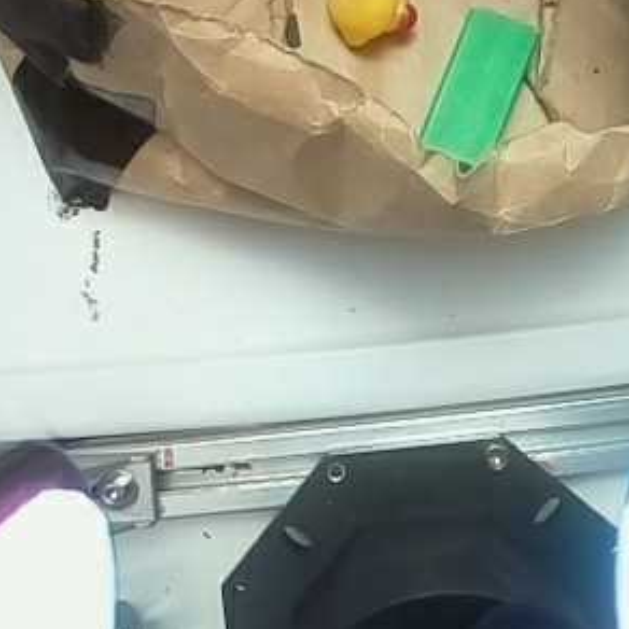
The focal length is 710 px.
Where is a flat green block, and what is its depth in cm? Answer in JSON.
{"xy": [474, 85], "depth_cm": 27.6}
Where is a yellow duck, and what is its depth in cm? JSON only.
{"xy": [369, 3], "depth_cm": 27.1}
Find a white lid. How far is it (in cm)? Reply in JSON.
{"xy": [395, 313], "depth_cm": 28.3}
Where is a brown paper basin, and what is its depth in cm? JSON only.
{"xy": [263, 121], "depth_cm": 19.0}
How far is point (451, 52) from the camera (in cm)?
29.0
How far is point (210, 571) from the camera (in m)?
0.279
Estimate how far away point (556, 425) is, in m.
0.279
